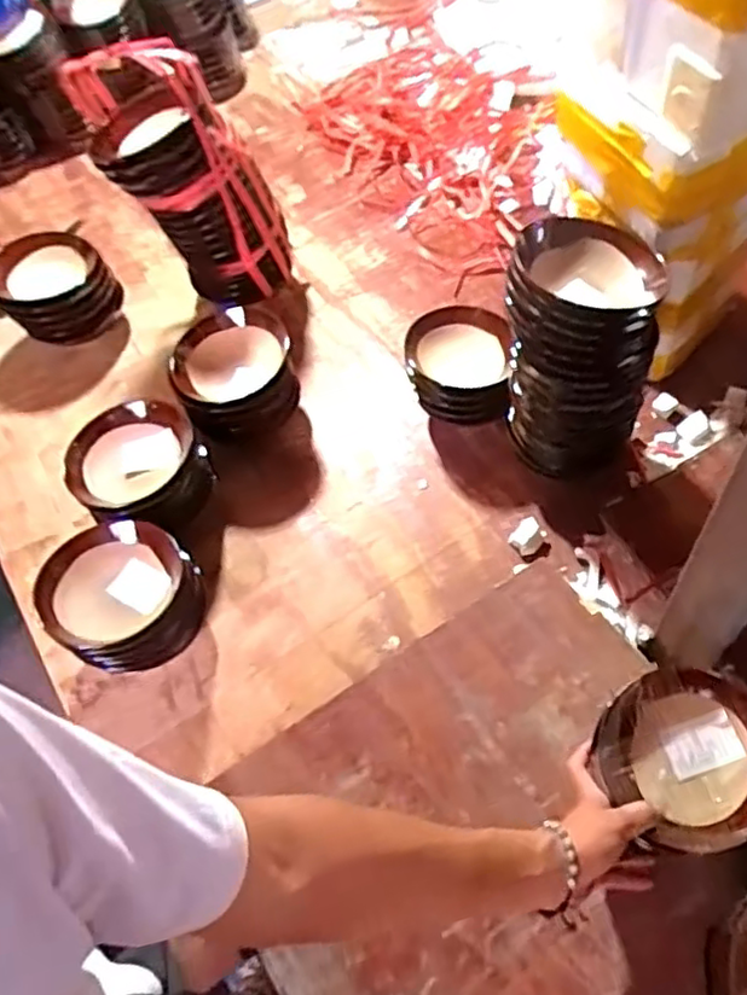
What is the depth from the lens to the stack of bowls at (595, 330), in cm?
92.3
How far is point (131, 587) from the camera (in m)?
0.85
